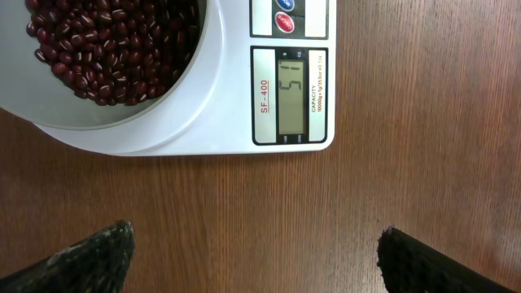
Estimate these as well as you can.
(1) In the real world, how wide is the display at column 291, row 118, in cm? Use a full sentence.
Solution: The display at column 291, row 118 has a width of 1.9 centimeters.
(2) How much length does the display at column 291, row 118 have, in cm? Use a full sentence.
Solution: The object referred to as the display at column 291, row 118 is roughly 5.2 centimeters long.
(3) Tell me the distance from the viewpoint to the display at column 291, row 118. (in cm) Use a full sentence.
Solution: The range from the camera to the display at column 291, row 118 is 19.1 centimeters.
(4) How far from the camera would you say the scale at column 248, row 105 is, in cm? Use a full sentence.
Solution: The depth of the scale at column 248, row 105 is 18.5 centimeters.
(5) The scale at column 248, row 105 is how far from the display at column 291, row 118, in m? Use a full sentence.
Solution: The real-world distance between the display at column 291, row 118 and the scale at column 248, row 105 is approximately 0.033 meters.
